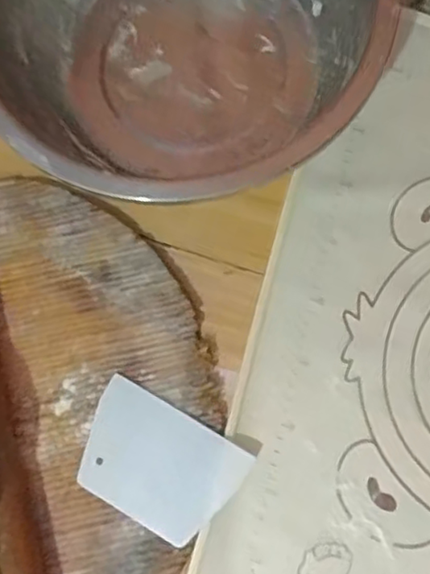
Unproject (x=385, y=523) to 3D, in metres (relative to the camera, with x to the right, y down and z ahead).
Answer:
(0.124, 0.171, 0.469)

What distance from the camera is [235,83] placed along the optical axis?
1.735 ft

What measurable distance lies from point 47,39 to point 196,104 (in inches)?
5.10

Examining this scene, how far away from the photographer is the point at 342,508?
1.551 ft

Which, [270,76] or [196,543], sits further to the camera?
[270,76]

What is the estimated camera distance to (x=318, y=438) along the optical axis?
48.0cm

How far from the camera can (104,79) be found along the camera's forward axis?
0.54 m

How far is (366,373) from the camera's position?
481 millimetres

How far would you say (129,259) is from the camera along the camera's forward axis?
0.50 m

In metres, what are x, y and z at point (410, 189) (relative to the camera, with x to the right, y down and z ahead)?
(0.156, -0.078, 0.498)

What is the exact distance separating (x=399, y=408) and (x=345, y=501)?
7.8cm

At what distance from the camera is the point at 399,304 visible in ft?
1.60

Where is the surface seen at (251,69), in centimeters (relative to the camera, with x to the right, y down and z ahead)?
(3.1, -18.4, 52.8)

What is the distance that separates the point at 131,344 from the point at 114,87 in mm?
218

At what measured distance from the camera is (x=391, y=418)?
1.565 ft

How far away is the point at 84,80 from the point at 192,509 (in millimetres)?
349

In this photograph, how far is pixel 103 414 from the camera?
1.579ft

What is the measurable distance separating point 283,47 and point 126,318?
0.852ft

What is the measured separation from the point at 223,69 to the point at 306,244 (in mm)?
168

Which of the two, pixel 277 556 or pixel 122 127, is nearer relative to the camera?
pixel 277 556
